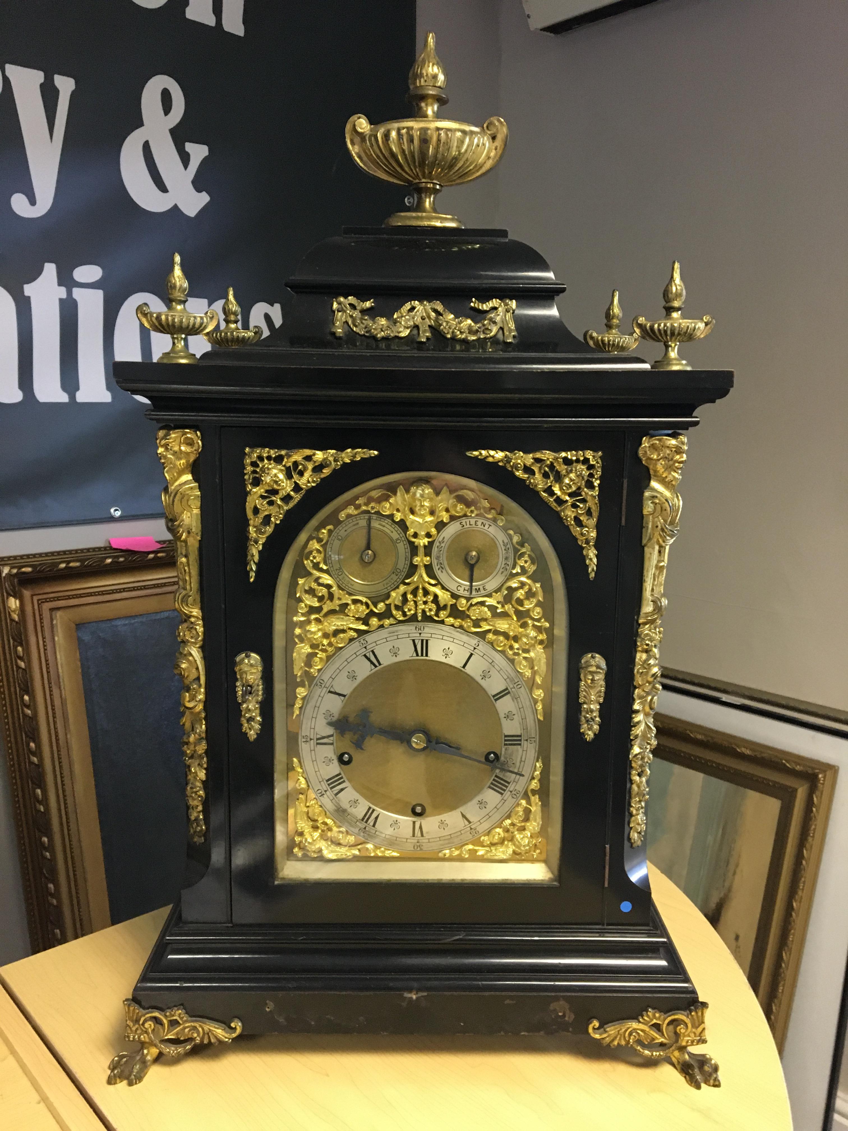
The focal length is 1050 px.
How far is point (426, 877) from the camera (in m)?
0.779
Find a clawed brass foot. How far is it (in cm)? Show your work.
Pixel: (164, 1038)
Endpoints: (110, 1061), (236, 1018)
Span in pixels = √((236 − 110)² + (1061 − 1018)²) = 133 px
Actual span ≈ 9.5 cm
Distance = focal length × actual span / span in pixels = 1050 × 9.5 / 133 = 75.0 cm
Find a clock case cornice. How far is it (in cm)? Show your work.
Pixel: (413, 364)
Endpoints: (119, 364), (729, 373)
Span in pixels = √((729 − 119)² + (373 − 364)²) = 610 px
Actual span ≈ 41.5 cm
Distance = focal length × actual span / span in pixels = 1050 × 41.5 / 610 = 71.4 cm
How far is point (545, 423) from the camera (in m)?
0.725
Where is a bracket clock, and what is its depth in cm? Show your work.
Pixel: (418, 638)
Endpoints: (410, 1026), (426, 52)
Span in pixels = √((426 − 410)² + (1026 − 52)²) = 974 px
Actual span ≈ 69.8 cm
Distance = focal length × actual span / span in pixels = 1050 × 69.8 / 974 = 75.2 cm
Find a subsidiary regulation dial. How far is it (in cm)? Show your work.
Pixel: (368, 554)
Endpoints: (327, 547), (408, 561)
Span in pixels = √((408 − 327)² + (561 − 547)²) = 82 px
Actual span ≈ 5.9 cm
Distance = focal length × actual span / span in pixels = 1050 × 5.9 / 82 = 75.5 cm
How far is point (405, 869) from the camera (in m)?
0.782
